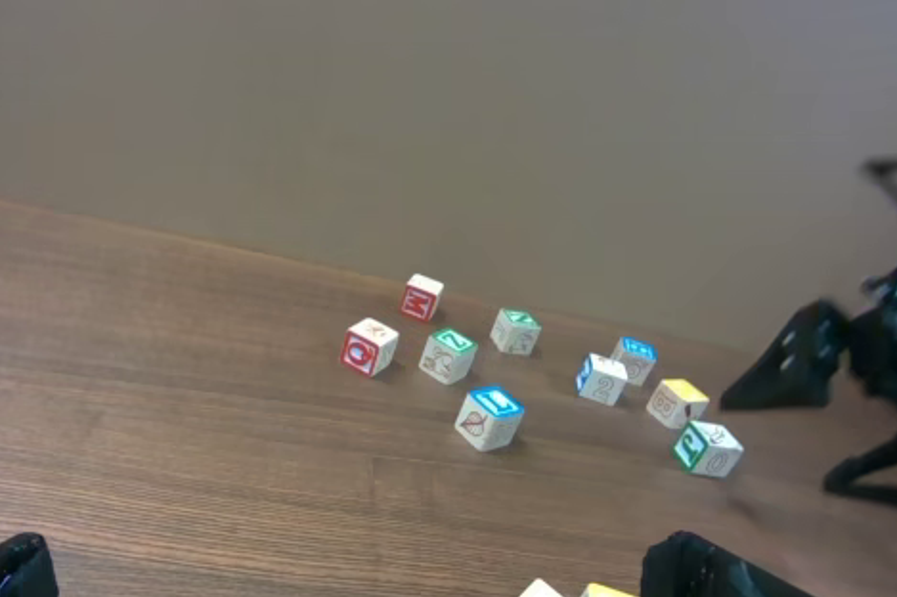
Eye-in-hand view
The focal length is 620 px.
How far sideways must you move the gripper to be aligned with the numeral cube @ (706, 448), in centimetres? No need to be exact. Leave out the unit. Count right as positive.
25

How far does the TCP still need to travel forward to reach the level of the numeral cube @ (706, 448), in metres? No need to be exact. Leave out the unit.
0.30

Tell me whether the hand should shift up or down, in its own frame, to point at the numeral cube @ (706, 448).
down

